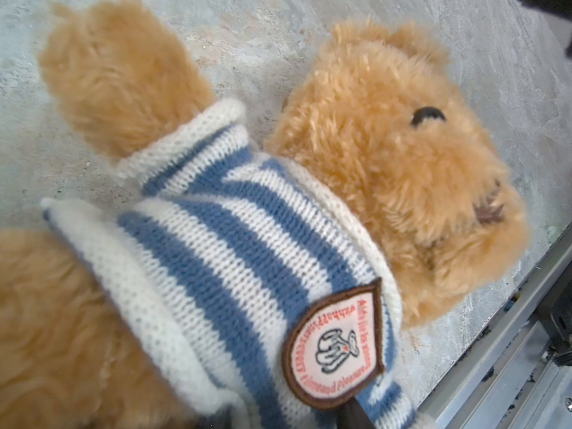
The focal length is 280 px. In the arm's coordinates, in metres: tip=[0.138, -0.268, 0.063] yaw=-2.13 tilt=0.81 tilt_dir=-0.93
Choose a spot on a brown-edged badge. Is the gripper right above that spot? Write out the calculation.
Brown-edged badge: pixel (332, 349)
Where the gripper would land: (279, 408)
Offset right in the picture ~ 0.007 m
Offset up in the picture ~ 0.019 m
Picture right, in the arm's axes = (cos(yaw), sin(yaw)) = (cos(-2.13), sin(-2.13)) = (-0.531, -0.848)
Picture up, in the arm's axes = (-sin(yaw), cos(yaw)) = (0.848, -0.531)
Move = offset right * picture right + offset up * picture up = 0.007 * (-0.531, -0.848) + 0.019 * (0.848, -0.531) = (0.012, -0.016) m
Target = tip + move = (0.138, -0.268) + (0.012, -0.016) = (0.150, -0.284) m
Distance to move = sqrt(0.012**2 + (-0.016)**2) = 0.02000 m
Lined up (within 0.02 m)? 0.02000 >= 0.02, so no
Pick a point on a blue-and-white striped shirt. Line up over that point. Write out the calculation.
Blue-and-white striped shirt: pixel (221, 263)
Where the gripper would land: (279, 408)
Offset right in the picture ~ -0.027 m
Offset up in the picture ~ 0.039 m
Picture right, in the arm's axes = (cos(yaw), sin(yaw)) = (cos(-2.13), sin(-2.13)) = (-0.531, -0.848)
Picture up, in the arm's axes = (-sin(yaw), cos(yaw)) = (0.848, -0.531)
Move = offset right * picture right + offset up * picture up = -0.027 * (-0.531, -0.848) + 0.039 * (0.848, -0.531) = (0.047, 0.002) m
Target = tip + move = (0.138, -0.268) + (0.047, 0.002) = (0.185, -0.266) m
Distance to move = sqrt(0.047**2 + 0.002**2) = 0.047 m
Lined up to begin with (within 0.02 m)? 0.047 >= 0.02, so no
